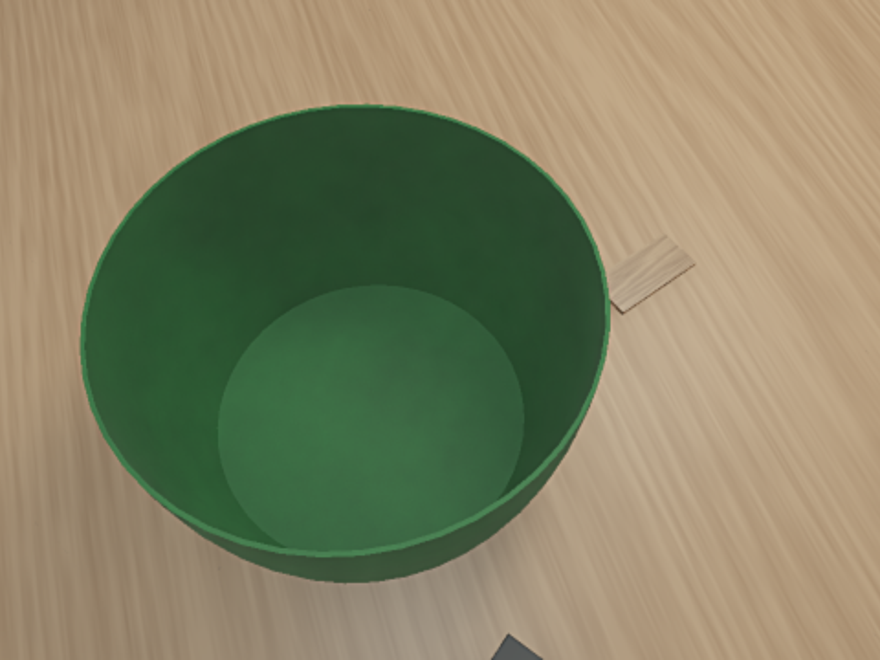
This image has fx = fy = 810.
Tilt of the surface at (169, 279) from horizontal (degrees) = 82
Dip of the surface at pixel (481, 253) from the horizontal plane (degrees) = 75
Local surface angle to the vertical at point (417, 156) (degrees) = 4
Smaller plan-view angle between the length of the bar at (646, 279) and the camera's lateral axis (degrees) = 36
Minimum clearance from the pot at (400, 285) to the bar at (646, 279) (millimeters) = 66
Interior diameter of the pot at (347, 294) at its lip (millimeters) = 222
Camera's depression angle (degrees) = 60
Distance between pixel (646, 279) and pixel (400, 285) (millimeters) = 152
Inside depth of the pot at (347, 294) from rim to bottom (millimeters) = 124
